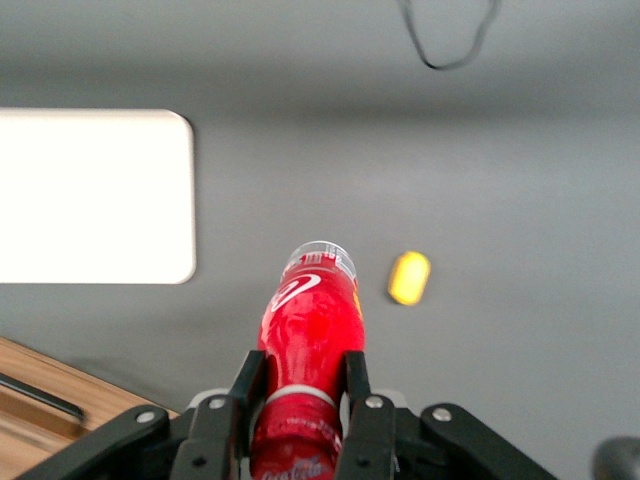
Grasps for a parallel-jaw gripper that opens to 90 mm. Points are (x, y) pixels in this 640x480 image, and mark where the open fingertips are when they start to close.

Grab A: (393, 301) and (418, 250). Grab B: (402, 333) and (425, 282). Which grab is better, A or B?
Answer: A

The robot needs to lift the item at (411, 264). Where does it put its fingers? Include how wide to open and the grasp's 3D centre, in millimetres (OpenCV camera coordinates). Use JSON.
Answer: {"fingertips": [[394, 301], [418, 250]], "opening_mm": 90, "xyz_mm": [130, 57, 615]}

